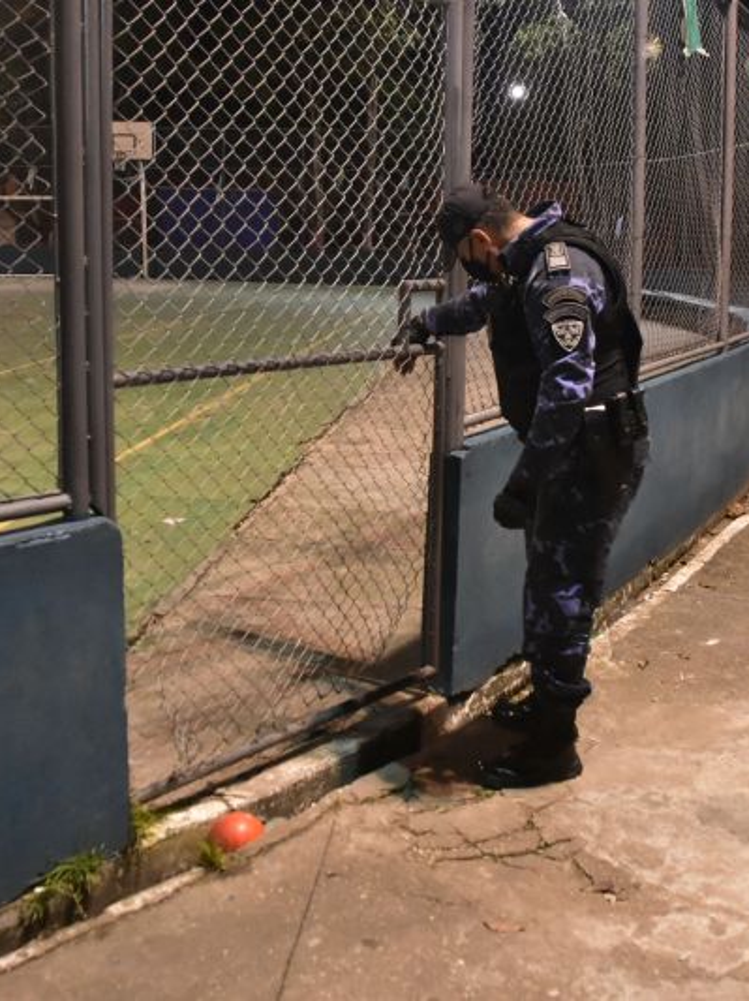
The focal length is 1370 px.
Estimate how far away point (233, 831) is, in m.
3.947
